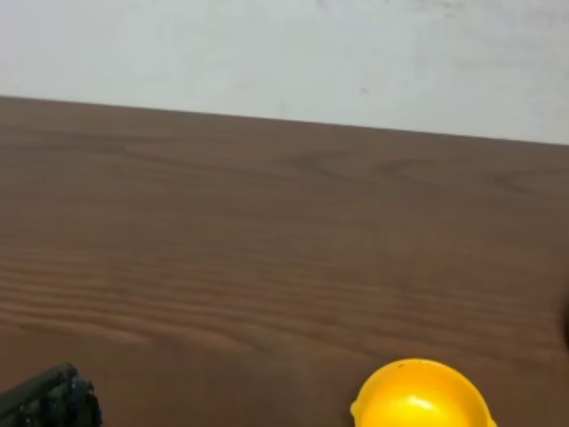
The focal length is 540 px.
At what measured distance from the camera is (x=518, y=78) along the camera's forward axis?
554mm

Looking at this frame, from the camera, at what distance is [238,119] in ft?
2.00

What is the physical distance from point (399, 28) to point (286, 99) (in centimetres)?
14.3

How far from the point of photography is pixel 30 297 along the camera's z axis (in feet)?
1.16

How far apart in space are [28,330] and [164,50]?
1.149 feet

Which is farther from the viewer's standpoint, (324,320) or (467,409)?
(324,320)

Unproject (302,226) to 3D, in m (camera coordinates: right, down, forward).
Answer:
(0.016, 0.011, 0.432)

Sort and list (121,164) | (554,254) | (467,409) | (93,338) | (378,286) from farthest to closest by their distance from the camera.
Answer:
(121,164) > (554,254) > (378,286) > (93,338) > (467,409)

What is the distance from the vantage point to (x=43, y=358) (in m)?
0.31

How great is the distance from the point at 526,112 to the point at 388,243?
0.920ft

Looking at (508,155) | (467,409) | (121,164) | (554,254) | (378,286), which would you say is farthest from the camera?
(508,155)

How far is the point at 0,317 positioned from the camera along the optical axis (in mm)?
340

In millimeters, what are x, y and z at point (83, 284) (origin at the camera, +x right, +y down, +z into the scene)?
(-130, 47, 366)

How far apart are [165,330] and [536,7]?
1.530ft

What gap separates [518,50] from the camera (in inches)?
21.22

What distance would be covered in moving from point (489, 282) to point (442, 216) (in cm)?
8.9

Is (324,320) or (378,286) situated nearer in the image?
(324,320)

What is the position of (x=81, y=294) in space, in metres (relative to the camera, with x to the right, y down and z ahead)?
(-0.129, 0.052, 0.359)

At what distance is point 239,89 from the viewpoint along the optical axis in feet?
1.96

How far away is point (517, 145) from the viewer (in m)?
0.58

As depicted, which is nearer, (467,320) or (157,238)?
(467,320)

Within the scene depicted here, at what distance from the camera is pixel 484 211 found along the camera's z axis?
456 millimetres

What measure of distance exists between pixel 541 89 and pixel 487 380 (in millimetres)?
382
